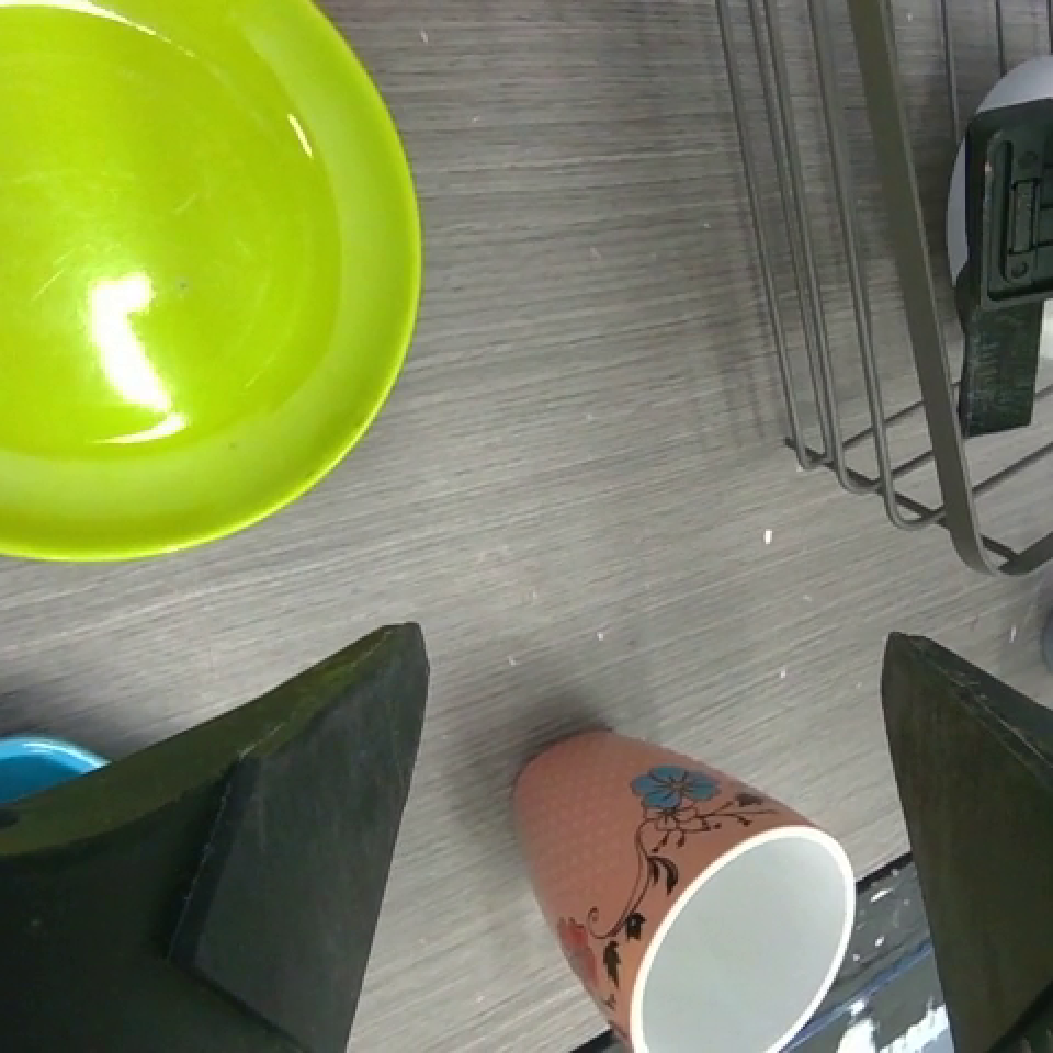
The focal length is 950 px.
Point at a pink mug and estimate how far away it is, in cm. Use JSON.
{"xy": [689, 878], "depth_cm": 24.7}
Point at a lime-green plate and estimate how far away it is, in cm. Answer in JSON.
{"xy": [82, 229], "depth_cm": 22.1}
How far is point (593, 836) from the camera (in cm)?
27.7
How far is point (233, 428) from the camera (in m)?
0.246
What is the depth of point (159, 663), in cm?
25.6
